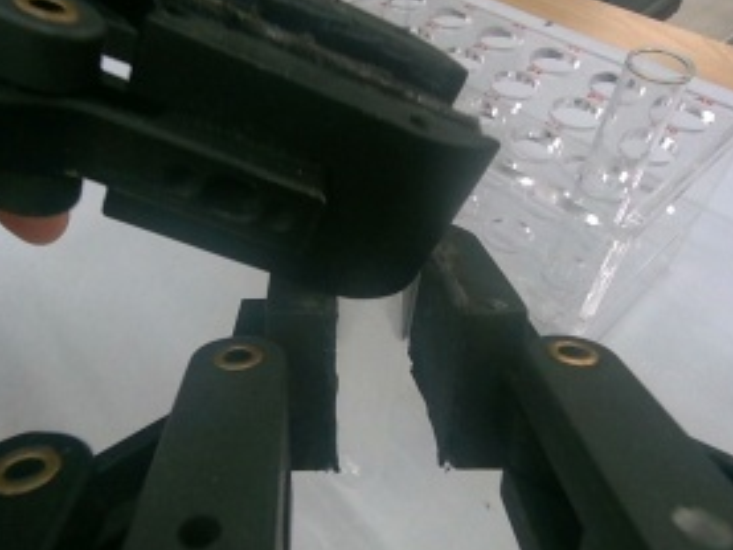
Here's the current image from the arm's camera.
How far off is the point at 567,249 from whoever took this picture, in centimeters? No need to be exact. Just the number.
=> 17
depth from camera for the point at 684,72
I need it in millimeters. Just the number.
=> 135
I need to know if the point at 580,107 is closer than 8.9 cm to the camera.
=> nope
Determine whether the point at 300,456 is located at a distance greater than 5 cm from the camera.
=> yep
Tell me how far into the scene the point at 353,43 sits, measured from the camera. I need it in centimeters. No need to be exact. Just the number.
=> 7
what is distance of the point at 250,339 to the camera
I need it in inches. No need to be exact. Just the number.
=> 3
